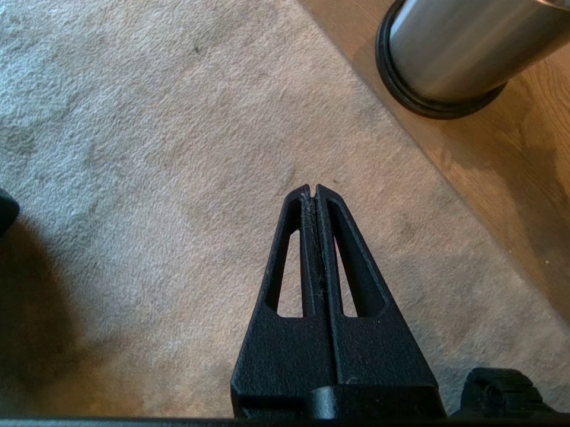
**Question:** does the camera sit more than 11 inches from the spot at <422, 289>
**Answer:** Yes

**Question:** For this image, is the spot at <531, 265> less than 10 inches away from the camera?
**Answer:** No

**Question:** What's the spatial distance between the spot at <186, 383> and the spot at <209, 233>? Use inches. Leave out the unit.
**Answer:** 9.7

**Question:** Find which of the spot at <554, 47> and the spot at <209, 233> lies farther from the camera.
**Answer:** spot at <209, 233>

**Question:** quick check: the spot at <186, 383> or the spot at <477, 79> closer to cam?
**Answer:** spot at <477, 79>

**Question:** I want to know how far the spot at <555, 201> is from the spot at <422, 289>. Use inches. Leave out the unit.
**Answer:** 10.8

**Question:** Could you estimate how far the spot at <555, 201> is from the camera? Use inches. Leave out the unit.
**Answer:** 26.0

